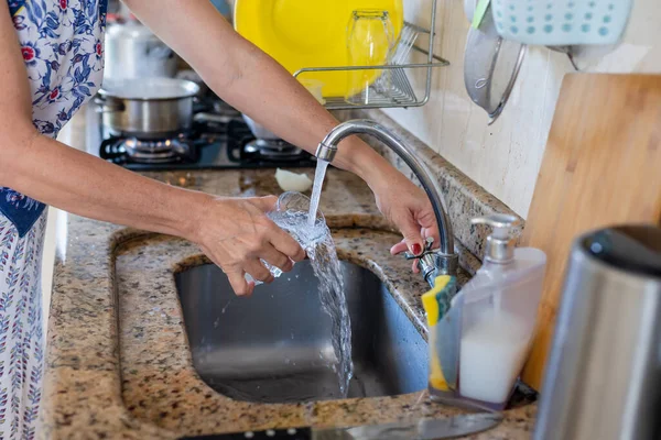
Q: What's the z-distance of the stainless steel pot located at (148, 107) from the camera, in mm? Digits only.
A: 2123
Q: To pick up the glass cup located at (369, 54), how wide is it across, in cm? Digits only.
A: 5.9
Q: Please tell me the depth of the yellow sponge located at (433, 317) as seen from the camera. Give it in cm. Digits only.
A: 129.1
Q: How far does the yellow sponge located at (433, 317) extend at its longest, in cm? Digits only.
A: 11.7
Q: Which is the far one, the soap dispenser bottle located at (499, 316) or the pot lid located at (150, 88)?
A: pot lid
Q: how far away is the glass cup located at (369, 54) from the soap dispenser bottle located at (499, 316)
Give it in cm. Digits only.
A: 63.8
